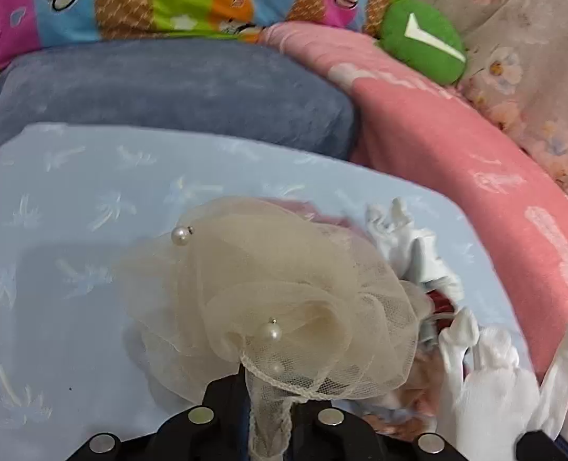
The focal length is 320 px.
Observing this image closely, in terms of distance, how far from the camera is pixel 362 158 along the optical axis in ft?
2.301

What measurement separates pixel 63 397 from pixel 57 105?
1.328ft

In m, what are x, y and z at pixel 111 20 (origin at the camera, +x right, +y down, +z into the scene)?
(-0.379, -0.497, 0.546)

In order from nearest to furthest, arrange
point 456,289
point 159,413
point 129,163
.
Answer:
1. point 159,413
2. point 456,289
3. point 129,163

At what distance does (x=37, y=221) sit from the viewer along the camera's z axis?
0.230 m

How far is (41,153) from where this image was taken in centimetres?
29.2

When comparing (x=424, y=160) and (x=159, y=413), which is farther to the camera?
(x=424, y=160)

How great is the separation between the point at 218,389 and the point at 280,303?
0.104 feet

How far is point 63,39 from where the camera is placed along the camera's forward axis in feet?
1.661

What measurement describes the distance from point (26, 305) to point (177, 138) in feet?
0.829

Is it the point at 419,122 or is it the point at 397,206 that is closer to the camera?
the point at 397,206

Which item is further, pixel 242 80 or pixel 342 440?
pixel 242 80

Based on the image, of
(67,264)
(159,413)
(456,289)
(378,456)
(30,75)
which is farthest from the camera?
(30,75)

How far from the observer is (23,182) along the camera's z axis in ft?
0.837

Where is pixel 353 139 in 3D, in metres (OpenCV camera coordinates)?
(0.157, -0.208, 0.705)

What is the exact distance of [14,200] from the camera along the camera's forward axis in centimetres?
23.7

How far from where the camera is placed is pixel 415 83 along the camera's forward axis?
30.68 inches

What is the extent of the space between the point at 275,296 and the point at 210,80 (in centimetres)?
55.9

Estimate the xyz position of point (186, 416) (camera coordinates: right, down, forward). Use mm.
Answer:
(-24, 46, 68)

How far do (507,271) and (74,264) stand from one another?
562mm

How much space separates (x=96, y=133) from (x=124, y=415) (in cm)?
32.4

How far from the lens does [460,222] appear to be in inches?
17.09

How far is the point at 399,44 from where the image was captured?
964 millimetres
